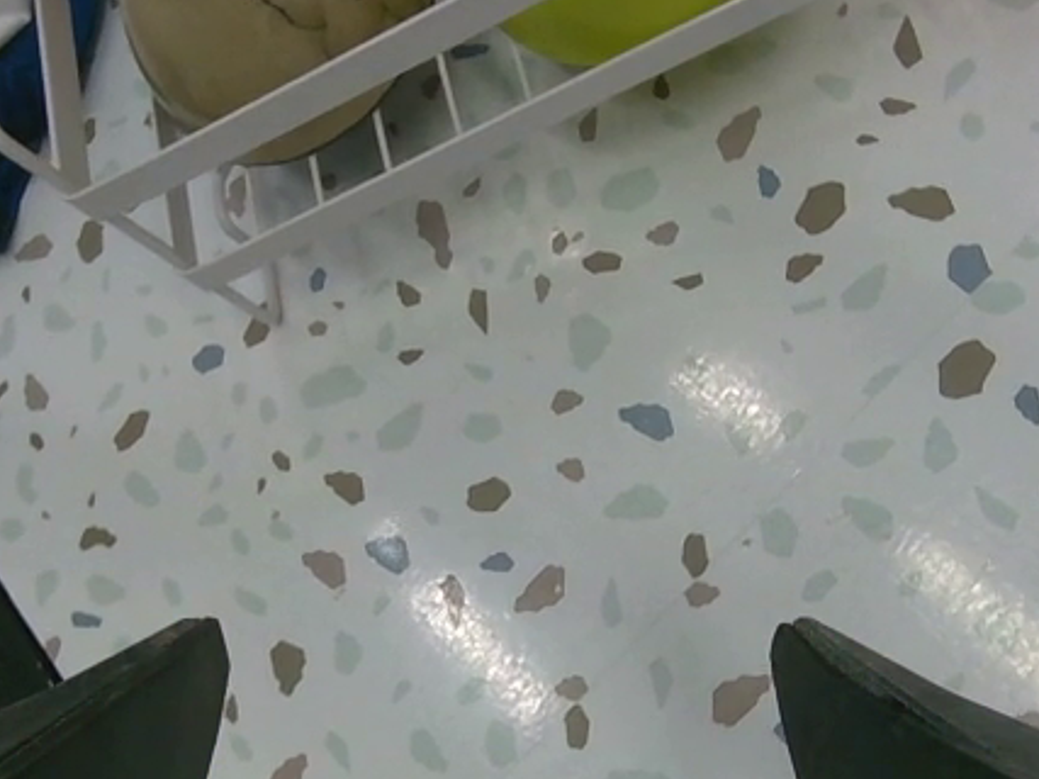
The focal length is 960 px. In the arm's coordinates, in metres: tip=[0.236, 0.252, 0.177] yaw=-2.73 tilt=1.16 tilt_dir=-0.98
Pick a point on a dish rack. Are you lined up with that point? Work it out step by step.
Dish rack: pixel (448, 35)
Spot straight below the gripper: (694, 706)
Gap right in the image ~ -0.037 m
Gap up in the image ~ 0.169 m
Image right, in the arm's axes = (cos(yaw), sin(yaw)) = (cos(-2.73), sin(-2.73)) = (-0.916, -0.400)
Image up, in the arm's axes = (-sin(yaw), cos(yaw)) = (0.400, -0.916)
Move = gap right * image right + gap up * image up = -0.037 * (-0.916, -0.400) + 0.169 * (0.400, -0.916) = (0.101, -0.140) m
New position = tip + move = (0.236, 0.252) + (0.101, -0.140) = (0.337, 0.112) m
Length of the move = sqrt(0.101**2 + (-0.140)**2) = 0.173 m
Lined up (within 0.02 m)? 0.173 >= 0.02, so no
